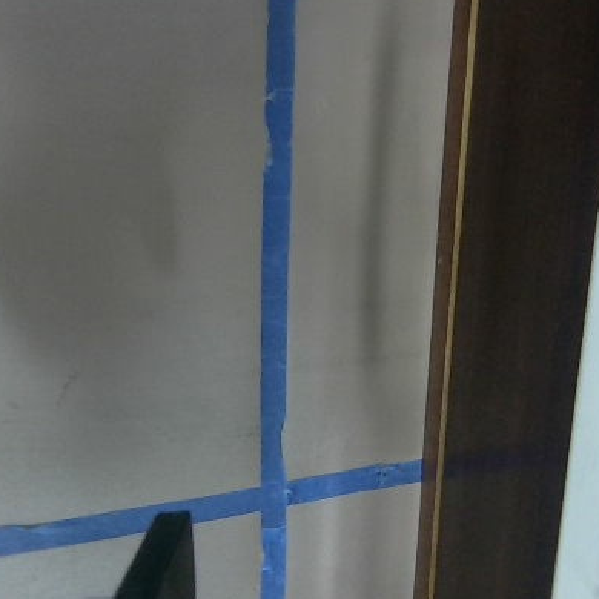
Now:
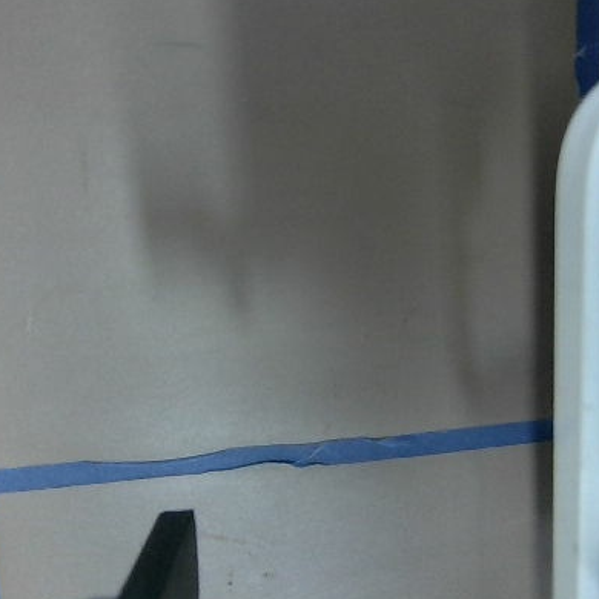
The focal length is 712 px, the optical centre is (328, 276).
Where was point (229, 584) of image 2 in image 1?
out of view
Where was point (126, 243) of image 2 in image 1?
out of view
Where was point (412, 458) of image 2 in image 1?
[76, 546]
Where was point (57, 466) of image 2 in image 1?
out of view
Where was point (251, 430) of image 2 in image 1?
out of view
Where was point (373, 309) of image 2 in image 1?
[26, 372]
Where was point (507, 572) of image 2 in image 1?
out of view
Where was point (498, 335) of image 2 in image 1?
[180, 401]
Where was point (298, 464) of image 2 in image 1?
out of view
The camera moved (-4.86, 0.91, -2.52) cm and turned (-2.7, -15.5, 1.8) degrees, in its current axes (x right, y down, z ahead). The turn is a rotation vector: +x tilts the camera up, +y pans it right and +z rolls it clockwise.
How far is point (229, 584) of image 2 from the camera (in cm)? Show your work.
Same point in image 1: out of view, so can't triangulate
Depth by eye ~ 29.4 cm
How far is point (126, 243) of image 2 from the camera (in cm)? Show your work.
Same point in image 1: out of view, so can't triangulate
Depth by eye ~ 25.8 cm
